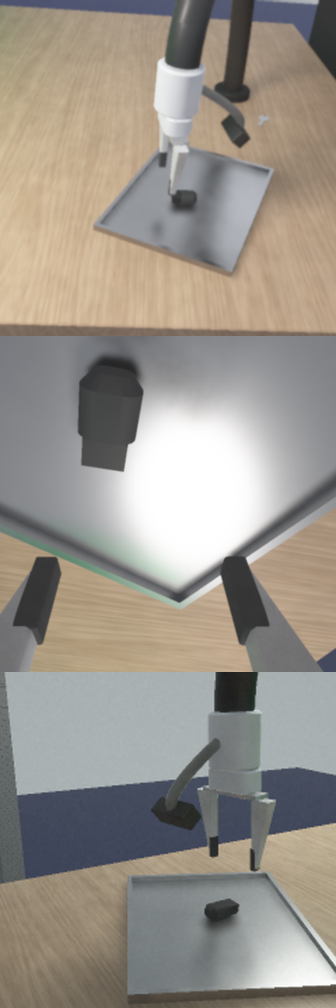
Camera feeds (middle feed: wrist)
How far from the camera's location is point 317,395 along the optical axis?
0.140 m

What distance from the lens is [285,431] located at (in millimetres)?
150

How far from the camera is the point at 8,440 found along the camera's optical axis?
144mm

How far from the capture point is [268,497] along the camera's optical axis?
176mm

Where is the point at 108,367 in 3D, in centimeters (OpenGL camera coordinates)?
(-2.5, 5.7, -12.1)

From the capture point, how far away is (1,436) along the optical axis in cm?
14.2

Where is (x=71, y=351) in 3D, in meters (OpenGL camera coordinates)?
(-0.041, 0.064, -0.121)

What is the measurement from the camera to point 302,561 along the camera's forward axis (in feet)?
0.717

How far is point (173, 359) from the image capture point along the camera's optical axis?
0.126 meters

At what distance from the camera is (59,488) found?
0.538 feet

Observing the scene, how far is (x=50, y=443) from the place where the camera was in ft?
0.479

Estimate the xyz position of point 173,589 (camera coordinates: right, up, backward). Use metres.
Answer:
(0.004, -0.067, -0.230)
